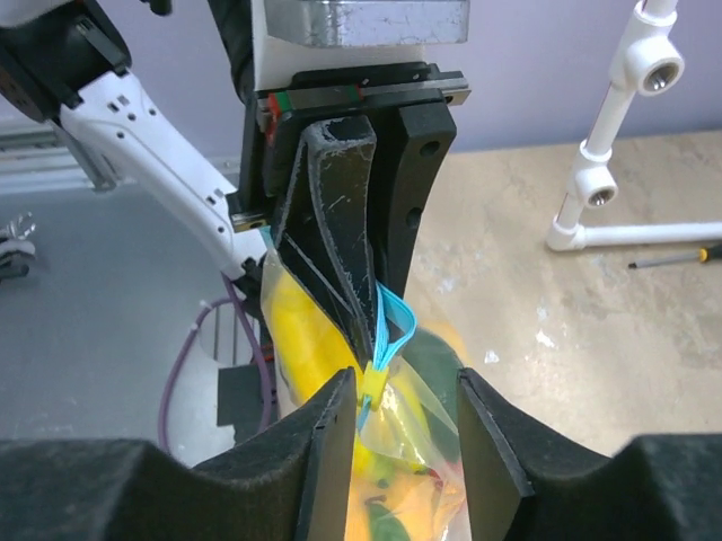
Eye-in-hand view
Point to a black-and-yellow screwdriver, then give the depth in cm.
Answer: (705, 251), 60.3 centimeters
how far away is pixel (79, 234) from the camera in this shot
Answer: 69.1 centimeters
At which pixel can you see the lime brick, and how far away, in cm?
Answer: No lime brick in view, so I can't say.
